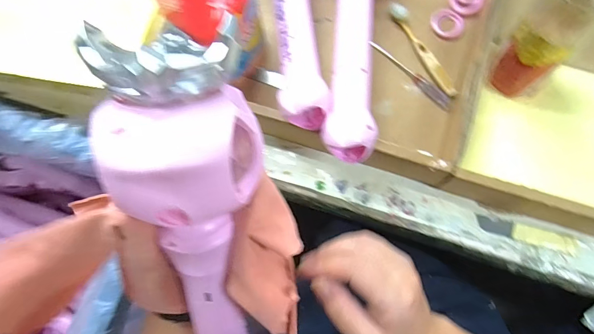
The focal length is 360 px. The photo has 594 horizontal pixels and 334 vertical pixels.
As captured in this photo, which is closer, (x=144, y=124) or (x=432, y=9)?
(x=144, y=124)

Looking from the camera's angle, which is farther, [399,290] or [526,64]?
[526,64]

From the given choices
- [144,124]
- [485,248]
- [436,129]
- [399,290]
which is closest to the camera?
[144,124]

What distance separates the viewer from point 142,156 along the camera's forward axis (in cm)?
16.4

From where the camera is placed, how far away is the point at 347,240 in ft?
0.869

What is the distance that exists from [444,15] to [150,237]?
0.430m

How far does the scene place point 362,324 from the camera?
245 millimetres

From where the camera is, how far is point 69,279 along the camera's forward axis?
0.232 metres

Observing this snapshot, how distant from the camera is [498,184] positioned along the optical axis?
0.343m

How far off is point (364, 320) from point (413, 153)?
0.178 meters

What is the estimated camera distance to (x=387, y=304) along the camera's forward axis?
0.235m

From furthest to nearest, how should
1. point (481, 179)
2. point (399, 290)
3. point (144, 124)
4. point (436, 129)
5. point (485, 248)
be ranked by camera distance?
point (436, 129), point (485, 248), point (481, 179), point (399, 290), point (144, 124)

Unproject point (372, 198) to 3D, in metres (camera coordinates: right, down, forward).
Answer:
(0.086, 0.036, 0.403)

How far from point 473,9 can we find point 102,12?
44.3cm

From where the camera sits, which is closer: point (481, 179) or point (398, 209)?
point (481, 179)

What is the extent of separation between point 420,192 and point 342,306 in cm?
20.1

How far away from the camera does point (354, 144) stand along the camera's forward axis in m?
0.327

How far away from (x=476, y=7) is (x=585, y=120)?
0.611 feet

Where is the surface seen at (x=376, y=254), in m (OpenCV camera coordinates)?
(0.058, 0.064, 0.257)

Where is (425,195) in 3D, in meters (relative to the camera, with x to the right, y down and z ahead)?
(0.148, 0.033, 0.401)

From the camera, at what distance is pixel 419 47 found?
1.452 feet

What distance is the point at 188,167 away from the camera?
0.167m

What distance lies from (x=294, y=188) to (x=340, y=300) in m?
0.185
